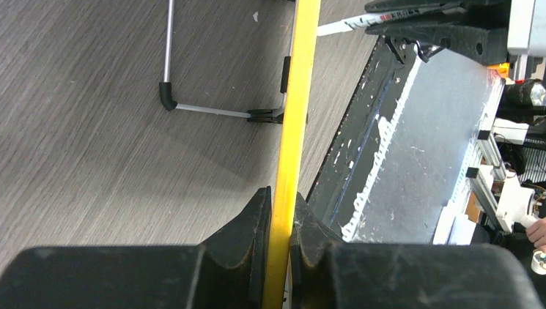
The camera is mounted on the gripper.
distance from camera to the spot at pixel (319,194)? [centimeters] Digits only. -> 44.4
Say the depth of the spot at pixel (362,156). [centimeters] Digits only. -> 50.0
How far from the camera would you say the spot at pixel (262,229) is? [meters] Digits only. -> 0.110
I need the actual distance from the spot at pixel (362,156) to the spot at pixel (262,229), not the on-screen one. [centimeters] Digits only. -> 41.7
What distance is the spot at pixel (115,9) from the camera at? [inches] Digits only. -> 10.2
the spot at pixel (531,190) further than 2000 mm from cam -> Nope.
